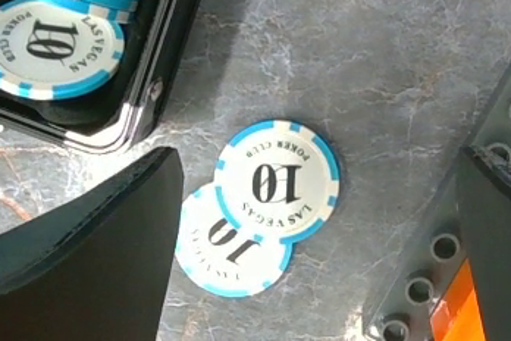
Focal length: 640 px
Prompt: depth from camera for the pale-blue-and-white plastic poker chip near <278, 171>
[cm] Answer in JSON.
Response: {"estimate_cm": 20.3}

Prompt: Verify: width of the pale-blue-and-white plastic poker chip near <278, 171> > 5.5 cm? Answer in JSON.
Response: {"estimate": false}

